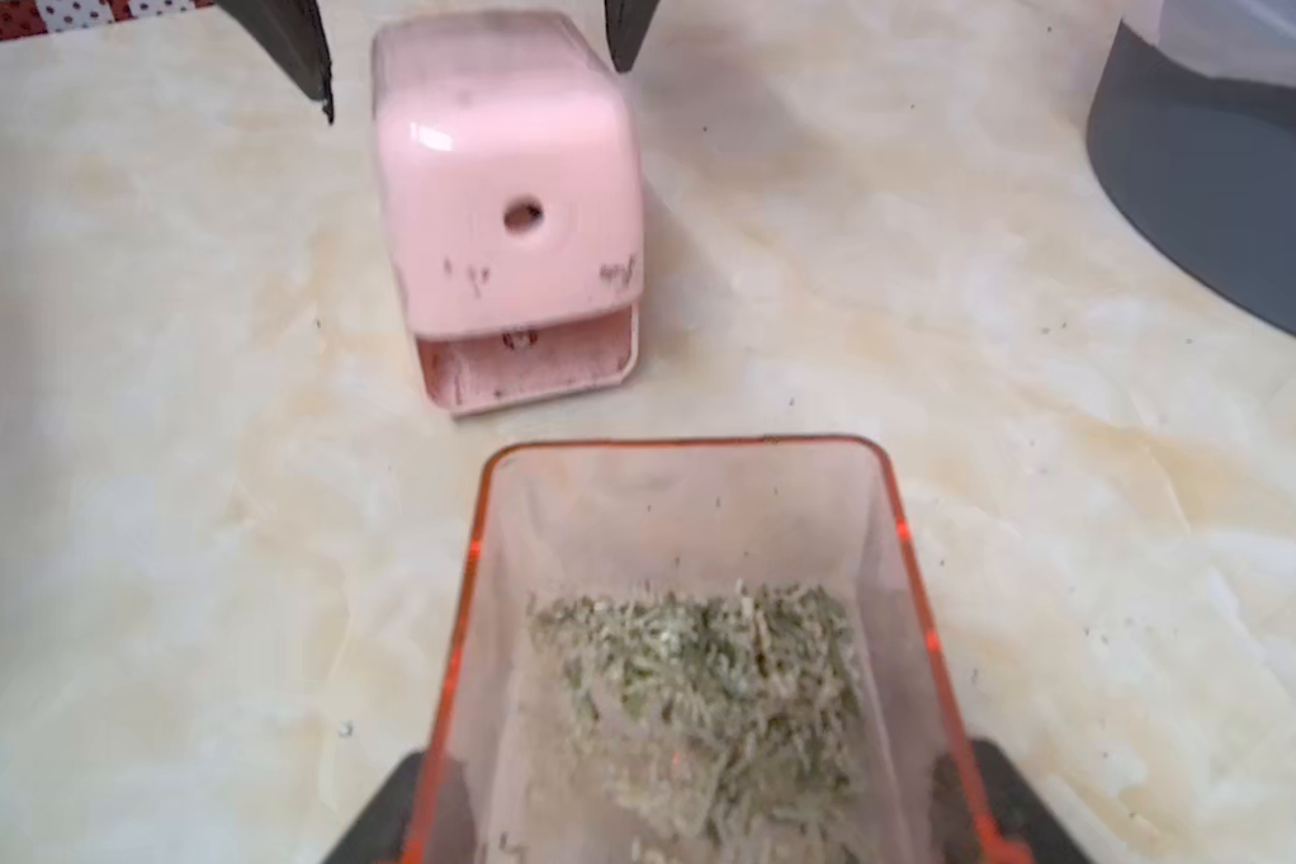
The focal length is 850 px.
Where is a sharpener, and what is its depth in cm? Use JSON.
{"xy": [509, 150], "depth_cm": 16.8}
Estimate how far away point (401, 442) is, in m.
0.218
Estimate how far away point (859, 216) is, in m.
0.300
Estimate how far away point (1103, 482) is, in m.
0.226
